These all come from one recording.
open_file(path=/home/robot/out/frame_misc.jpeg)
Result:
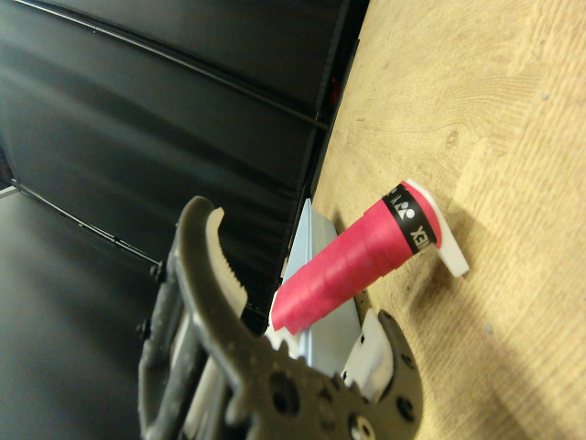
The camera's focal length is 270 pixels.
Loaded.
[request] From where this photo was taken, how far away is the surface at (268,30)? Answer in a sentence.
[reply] In this image, the depth of the surface at (268,30) is roughly 53.7 cm.
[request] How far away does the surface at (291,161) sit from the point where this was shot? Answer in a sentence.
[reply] In this image, the depth of the surface at (291,161) is roughly 62.0 cm.
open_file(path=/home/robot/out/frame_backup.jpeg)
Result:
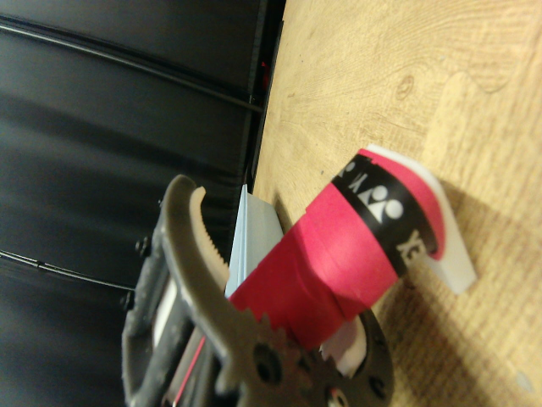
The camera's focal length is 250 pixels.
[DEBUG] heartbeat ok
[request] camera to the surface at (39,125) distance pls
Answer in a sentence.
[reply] Looking through the camera, the surface at (39,125) is about 52.4 cm away.
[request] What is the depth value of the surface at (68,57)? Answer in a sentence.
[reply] Looking through the camera, the surface at (68,57) is about 49.1 cm away.
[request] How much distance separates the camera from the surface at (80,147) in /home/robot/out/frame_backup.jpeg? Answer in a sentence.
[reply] The camera sees the surface at (80,147) in /home/robot/out/frame_backup.jpeg at a depth of 54.3 cm.
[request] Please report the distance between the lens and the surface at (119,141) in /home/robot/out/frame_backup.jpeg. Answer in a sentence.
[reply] The estimated depth of the surface at (119,141) in /home/robot/out/frame_backup.jpeg from the camera is 54.7 cm.
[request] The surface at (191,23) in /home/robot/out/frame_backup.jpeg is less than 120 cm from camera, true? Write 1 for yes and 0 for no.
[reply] 1
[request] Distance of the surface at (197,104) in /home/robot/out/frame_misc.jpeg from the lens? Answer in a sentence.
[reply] The surface at (197,104) in /home/robot/out/frame_misc.jpeg is at a depth of 60.0 cm.
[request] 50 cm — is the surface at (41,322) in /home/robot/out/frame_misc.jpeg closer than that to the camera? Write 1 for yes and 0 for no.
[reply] 0
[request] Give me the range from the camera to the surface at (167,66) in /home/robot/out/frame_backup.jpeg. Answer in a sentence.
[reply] The surface at (167,66) in /home/robot/out/frame_backup.jpeg appears at a camera distance of 50.6 cm.
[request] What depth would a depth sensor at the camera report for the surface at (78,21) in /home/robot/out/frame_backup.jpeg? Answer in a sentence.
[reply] The surface at (78,21) in /home/robot/out/frame_backup.jpeg is at a depth of 47.5 cm.
